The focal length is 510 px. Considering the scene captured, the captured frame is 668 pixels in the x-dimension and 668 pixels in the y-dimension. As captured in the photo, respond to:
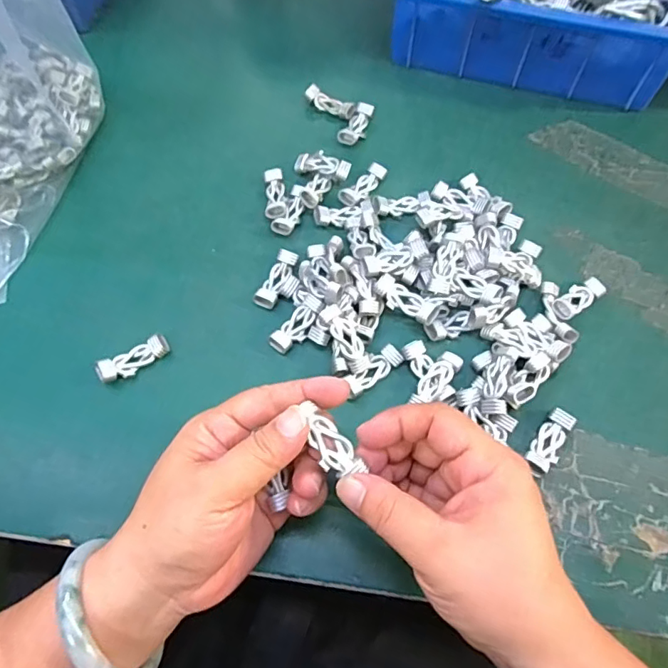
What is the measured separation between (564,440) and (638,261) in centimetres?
15.2

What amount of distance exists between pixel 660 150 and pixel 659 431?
9.54 inches

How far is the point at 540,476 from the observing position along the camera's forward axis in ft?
0.97

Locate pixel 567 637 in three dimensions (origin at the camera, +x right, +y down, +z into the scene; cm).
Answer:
(9.0, 11.7, 19.6)

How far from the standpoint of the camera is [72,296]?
0.35 m

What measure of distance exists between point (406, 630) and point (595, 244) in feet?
0.98

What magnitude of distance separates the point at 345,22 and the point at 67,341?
1.250ft

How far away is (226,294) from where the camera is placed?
1.161 feet

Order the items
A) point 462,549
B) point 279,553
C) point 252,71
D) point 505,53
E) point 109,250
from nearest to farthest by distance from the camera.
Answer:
point 462,549 → point 279,553 → point 109,250 → point 505,53 → point 252,71

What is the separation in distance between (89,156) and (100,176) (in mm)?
23

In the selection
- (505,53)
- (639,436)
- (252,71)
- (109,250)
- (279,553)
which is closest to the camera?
(279,553)

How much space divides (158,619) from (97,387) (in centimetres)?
15.2

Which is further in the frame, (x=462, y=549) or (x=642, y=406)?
(x=642, y=406)

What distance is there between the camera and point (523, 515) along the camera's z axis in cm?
20.5

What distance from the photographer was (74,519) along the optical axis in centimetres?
29.0

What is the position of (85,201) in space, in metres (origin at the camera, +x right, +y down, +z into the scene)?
(-0.190, -0.101, 0.388)

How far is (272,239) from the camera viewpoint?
14.61 inches

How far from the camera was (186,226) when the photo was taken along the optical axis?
38.1 centimetres

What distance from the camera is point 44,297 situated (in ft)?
1.16

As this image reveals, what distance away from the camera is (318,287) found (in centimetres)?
33.9

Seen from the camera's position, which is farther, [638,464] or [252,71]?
[252,71]

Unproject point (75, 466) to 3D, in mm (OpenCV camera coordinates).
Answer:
(-155, 80, 304)

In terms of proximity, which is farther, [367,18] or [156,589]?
[367,18]
